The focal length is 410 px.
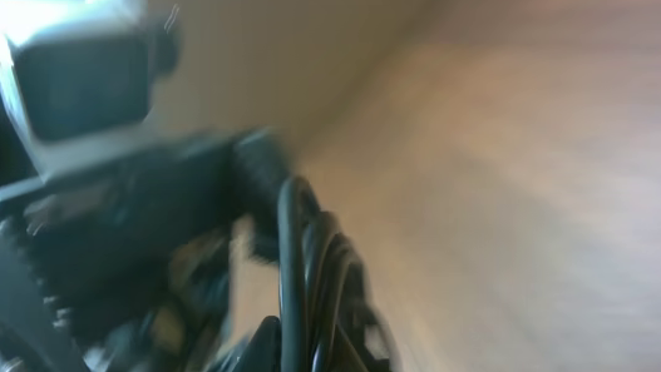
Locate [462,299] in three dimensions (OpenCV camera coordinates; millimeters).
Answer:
(104, 91, 329)

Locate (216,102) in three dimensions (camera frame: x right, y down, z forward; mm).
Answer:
(-215, -158, 752)

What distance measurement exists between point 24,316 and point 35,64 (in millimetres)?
75

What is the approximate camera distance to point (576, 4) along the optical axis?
1.431ft

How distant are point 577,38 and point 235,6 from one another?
526 millimetres

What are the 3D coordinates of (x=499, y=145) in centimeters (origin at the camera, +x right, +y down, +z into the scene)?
(16.1, -3.8, 40.0)

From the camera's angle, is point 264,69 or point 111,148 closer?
point 111,148

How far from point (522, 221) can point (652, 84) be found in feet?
0.445

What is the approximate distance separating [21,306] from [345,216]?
17.44 inches

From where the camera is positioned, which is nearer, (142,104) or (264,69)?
(142,104)

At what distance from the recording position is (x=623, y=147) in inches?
11.92

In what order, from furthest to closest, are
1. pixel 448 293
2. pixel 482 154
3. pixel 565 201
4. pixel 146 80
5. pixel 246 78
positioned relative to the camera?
pixel 246 78
pixel 482 154
pixel 448 293
pixel 565 201
pixel 146 80

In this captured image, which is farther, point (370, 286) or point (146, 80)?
point (370, 286)

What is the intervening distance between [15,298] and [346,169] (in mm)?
525

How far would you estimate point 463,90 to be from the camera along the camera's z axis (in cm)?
50.3

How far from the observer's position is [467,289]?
331 millimetres

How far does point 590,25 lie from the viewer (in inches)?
15.79

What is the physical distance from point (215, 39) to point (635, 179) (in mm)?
644

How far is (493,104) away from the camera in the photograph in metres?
0.443

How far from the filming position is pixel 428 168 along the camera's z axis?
1.523ft

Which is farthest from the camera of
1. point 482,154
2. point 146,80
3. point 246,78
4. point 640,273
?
point 246,78

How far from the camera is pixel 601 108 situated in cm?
33.6

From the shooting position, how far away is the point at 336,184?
0.615m
